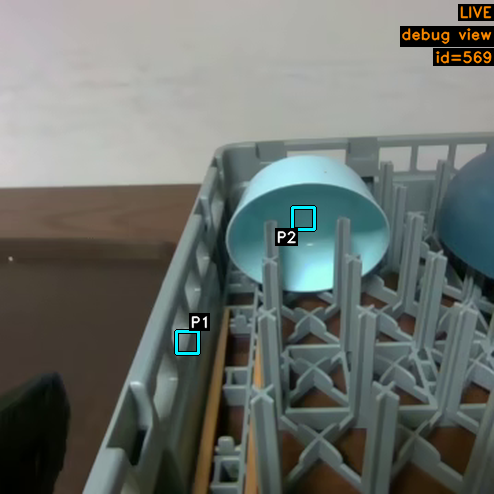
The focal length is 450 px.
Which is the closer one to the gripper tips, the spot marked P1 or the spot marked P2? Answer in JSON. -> {"value": "spot marked P1"}
